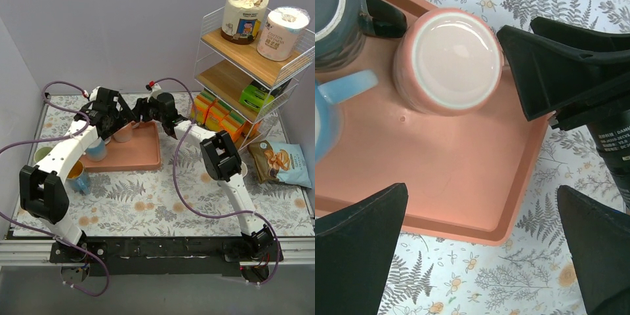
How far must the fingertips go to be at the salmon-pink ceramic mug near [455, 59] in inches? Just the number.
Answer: 4.3
